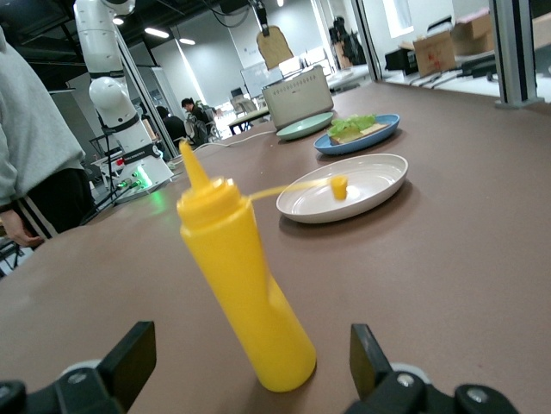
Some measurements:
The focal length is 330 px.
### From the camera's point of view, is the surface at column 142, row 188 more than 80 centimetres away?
yes

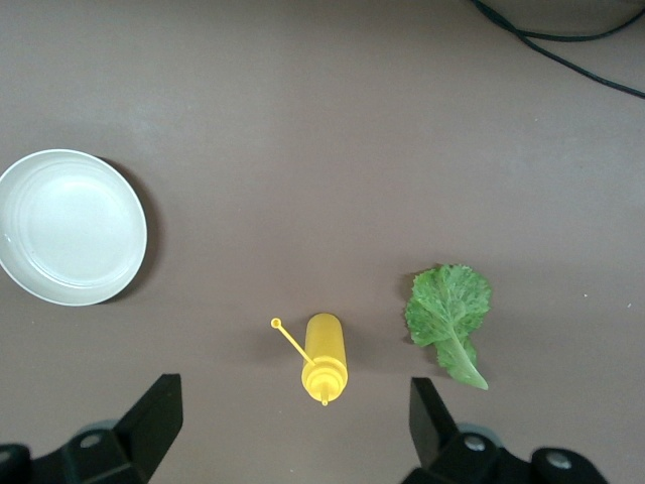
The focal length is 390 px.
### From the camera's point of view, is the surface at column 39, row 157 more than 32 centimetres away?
yes

